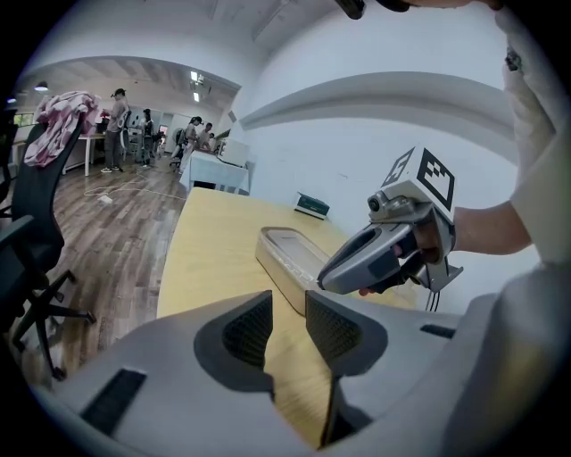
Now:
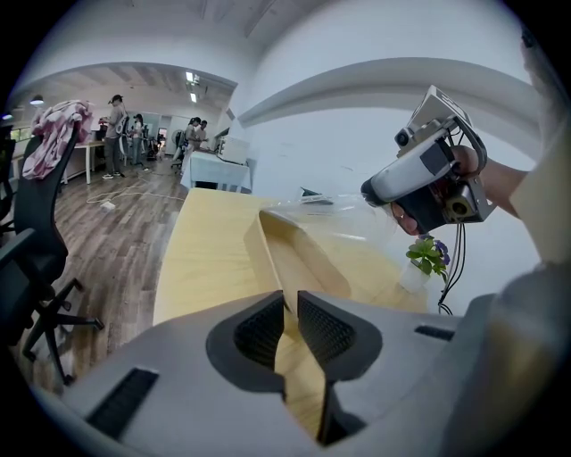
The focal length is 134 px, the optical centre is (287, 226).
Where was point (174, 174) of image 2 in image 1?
[172, 172]
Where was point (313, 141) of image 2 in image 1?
[312, 148]
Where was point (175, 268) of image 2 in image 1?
[179, 259]
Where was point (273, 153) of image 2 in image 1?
[272, 158]
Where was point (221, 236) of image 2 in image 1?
[222, 233]
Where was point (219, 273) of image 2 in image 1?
[221, 266]
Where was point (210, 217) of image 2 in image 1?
[211, 215]
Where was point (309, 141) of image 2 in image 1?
[307, 148]
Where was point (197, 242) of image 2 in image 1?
[200, 237]
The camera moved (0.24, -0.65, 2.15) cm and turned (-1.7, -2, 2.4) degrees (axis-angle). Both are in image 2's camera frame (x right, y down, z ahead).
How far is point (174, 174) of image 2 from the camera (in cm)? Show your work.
In image 1: (172, 172)
Lens distortion: too large to triangulate
Depth by eye ≈ 275.1 cm
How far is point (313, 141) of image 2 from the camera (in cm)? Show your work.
In image 1: (312, 148)
Lens distortion: too large to triangulate
Depth by eye ≈ 76.3 cm
